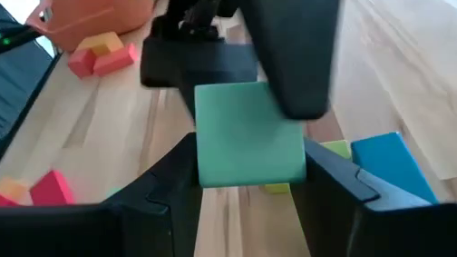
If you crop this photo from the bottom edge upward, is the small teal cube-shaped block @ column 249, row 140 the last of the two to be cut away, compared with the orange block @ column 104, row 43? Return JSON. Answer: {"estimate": "no"}
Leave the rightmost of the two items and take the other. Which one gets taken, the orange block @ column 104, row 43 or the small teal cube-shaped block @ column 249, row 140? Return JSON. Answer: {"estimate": "the orange block"}
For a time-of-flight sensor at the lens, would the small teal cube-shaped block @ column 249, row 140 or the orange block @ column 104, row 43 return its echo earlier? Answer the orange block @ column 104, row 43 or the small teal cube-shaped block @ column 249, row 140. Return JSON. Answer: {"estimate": "the small teal cube-shaped block"}
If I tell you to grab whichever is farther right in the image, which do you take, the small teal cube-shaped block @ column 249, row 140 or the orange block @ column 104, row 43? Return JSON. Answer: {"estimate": "the small teal cube-shaped block"}
